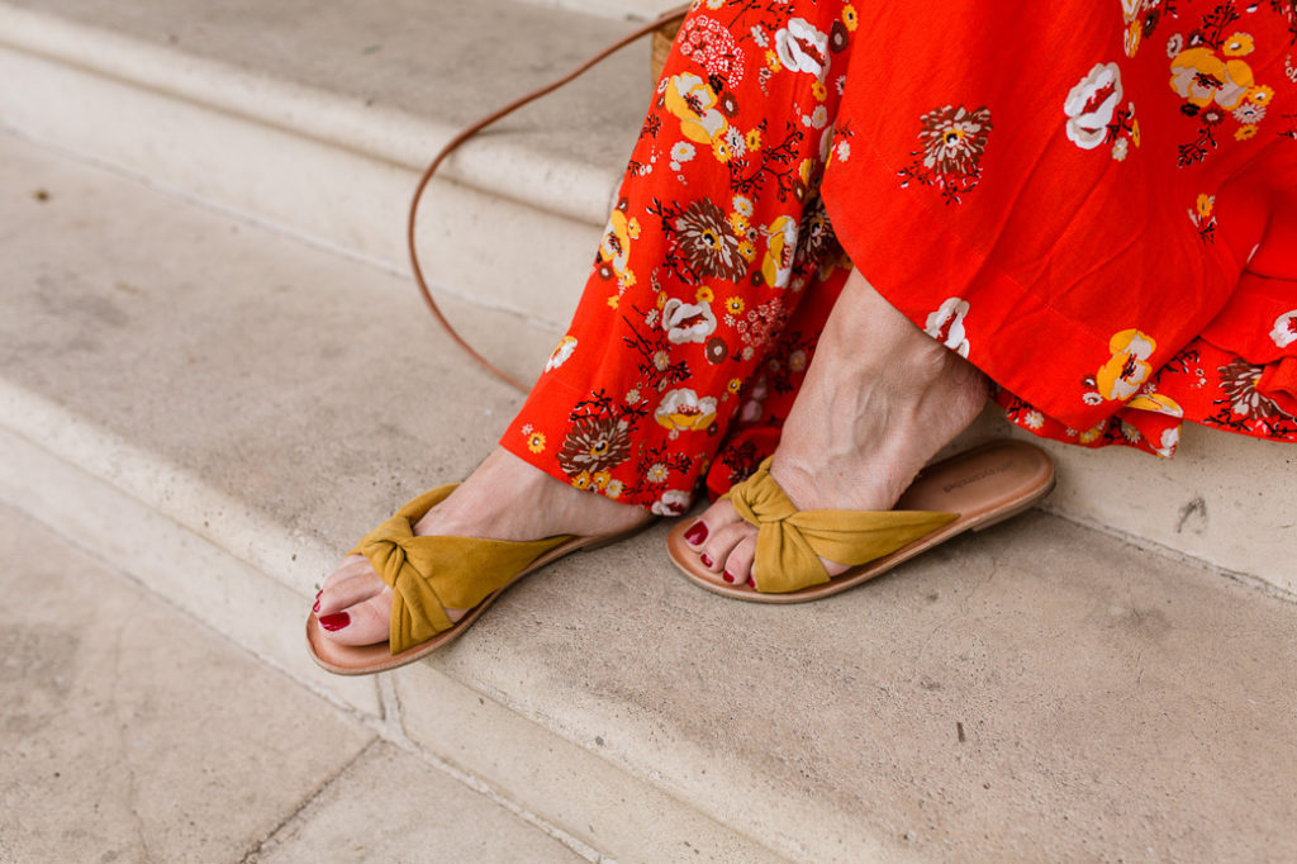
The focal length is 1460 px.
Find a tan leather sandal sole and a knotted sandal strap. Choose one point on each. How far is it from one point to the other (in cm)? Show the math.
Tan leather sandal sole: at (934, 490), depth ≈ 90.2 cm
Knotted sandal strap: at (818, 535), depth ≈ 84.8 cm
Difference across the image ≈ 8.1 cm
Depth difference = 90.2 − 84.8 = 5.4 cm
Distance = √(difference across the image² + depth difference²) = √(8.1² + 5.4²) = 9.7 cm
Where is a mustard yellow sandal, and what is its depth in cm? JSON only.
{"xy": [869, 532], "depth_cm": 84.7}
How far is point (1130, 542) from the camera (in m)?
0.923
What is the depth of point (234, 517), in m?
0.940
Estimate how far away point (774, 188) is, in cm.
84.2
